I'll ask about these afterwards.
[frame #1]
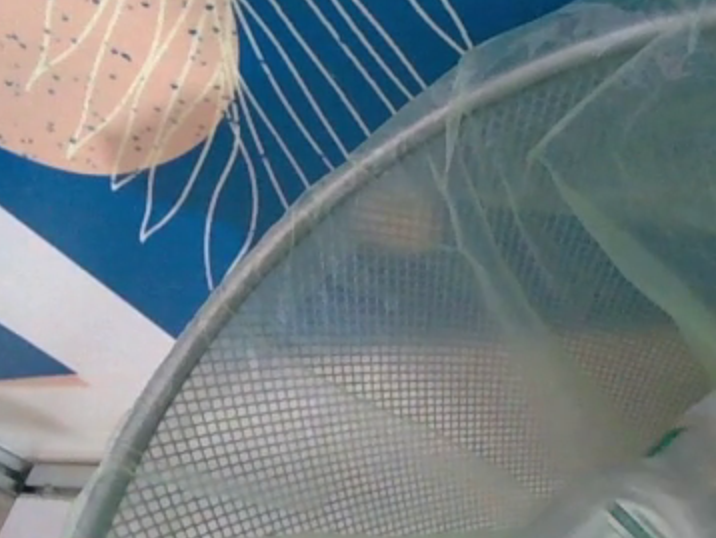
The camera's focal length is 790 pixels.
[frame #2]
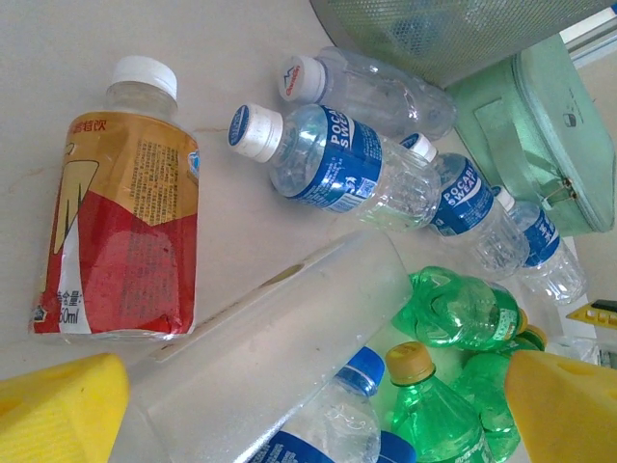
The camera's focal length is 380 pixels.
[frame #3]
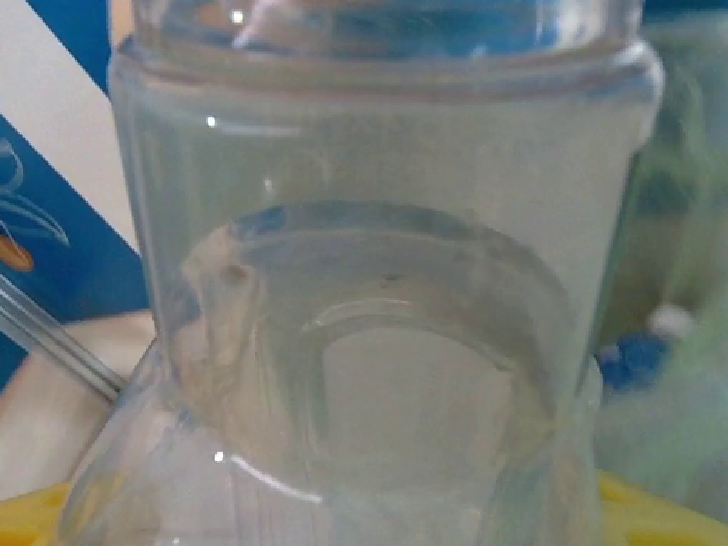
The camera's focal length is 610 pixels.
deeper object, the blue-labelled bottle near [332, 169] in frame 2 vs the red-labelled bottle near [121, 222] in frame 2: blue-labelled bottle
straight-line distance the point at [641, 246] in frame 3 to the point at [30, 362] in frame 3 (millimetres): 752
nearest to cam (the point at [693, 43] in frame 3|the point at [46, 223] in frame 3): point at [693, 43] in frame 3
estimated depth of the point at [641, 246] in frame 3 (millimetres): 418
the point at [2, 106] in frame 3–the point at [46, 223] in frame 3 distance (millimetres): 150
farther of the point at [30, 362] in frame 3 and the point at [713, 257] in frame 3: point at [30, 362] in frame 3
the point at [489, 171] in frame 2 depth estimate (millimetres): 453
